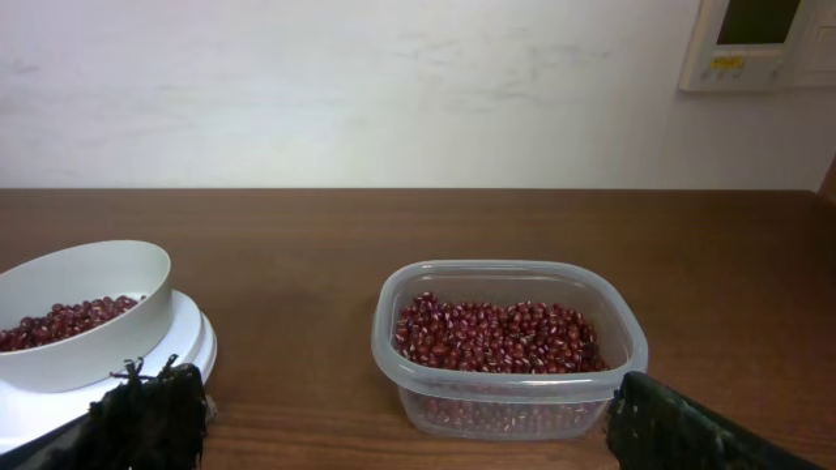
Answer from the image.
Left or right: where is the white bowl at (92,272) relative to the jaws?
Left.
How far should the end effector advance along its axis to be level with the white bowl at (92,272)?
Approximately 208 millimetres.
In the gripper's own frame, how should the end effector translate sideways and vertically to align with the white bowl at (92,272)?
249 millimetres left, then 89 millimetres down.
